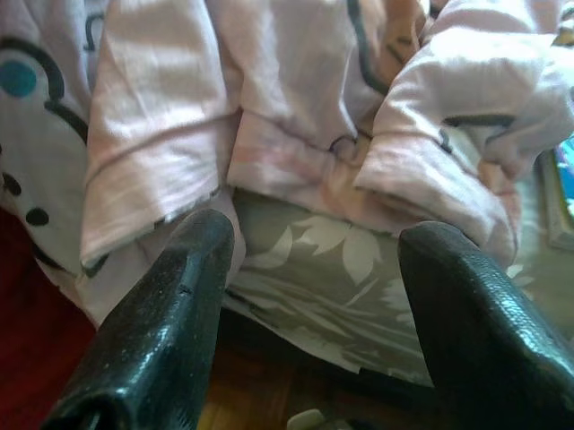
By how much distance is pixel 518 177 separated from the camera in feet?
0.905

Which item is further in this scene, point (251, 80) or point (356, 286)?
point (356, 286)

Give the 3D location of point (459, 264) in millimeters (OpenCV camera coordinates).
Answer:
(34, 10, 72)

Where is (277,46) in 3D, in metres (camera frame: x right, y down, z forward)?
(-0.008, -0.113, 0.236)

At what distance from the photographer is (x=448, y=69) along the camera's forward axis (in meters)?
0.256

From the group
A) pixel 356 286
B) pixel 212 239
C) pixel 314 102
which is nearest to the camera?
pixel 212 239

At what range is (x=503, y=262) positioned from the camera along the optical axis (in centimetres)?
27.7

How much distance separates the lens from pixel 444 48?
0.263 m

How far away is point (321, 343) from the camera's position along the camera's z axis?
427mm

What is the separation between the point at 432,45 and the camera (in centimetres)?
26.8

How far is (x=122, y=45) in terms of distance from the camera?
0.213m

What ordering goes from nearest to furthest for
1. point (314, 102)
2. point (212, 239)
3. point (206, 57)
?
point (212, 239), point (206, 57), point (314, 102)

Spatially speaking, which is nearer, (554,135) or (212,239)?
(212,239)

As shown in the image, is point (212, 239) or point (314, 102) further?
point (314, 102)

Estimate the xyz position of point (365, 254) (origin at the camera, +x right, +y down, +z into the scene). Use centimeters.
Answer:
(6.2, 3.1, 29.5)

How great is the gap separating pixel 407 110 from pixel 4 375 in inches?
20.86

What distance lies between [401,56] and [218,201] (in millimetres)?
181

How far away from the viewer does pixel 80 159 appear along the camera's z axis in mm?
288

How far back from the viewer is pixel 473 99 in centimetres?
25.9

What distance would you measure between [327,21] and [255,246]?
0.592 ft

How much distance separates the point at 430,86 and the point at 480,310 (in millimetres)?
235

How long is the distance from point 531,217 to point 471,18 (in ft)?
0.541

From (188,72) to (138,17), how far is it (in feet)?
0.142
